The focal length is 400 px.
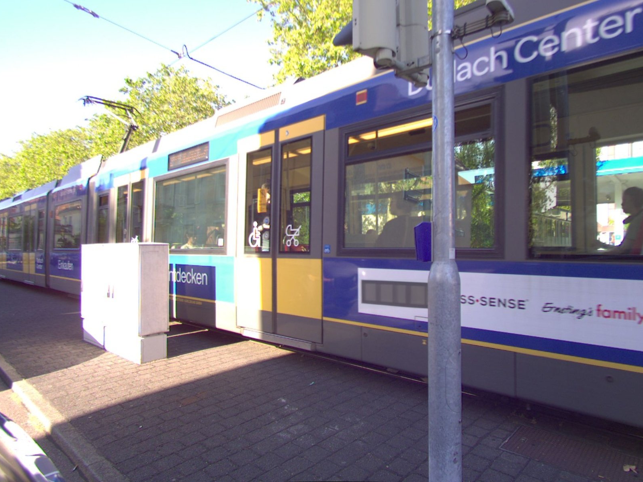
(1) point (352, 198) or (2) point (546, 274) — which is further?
(1) point (352, 198)

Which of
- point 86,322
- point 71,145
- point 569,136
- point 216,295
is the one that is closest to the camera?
point 569,136

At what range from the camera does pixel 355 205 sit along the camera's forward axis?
12.7ft

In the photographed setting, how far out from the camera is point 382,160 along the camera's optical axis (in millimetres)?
6307

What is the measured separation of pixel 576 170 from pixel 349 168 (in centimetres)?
454

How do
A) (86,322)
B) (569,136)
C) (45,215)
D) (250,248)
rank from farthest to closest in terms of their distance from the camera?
1. (45,215)
2. (86,322)
3. (250,248)
4. (569,136)

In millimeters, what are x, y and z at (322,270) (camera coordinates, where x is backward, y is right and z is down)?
(-4113, 11, 294)

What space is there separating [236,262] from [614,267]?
3987 millimetres

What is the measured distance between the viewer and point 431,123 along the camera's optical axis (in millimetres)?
1892

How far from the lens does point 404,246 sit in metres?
3.43

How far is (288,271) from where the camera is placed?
14.7 feet

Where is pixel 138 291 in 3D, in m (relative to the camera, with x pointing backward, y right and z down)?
(-4.73, -2.11, 0.57)

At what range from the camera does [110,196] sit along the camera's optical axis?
27.5ft

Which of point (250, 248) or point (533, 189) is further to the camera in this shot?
point (250, 248)

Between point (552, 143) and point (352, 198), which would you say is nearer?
point (552, 143)

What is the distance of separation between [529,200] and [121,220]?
744cm

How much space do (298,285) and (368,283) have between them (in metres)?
0.97

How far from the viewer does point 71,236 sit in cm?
1068

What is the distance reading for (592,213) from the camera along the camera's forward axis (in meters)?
2.56

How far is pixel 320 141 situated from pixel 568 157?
2359 mm

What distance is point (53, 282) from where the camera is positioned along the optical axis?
10.9 meters

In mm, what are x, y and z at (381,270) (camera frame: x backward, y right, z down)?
(-3568, 537, 254)

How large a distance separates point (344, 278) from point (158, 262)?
239cm
